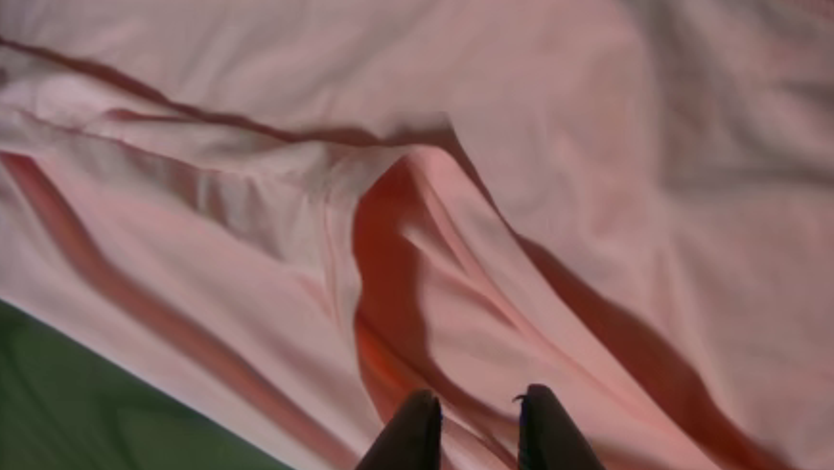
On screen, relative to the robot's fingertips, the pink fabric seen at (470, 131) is higher.
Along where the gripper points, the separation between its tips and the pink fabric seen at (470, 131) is 144 mm.
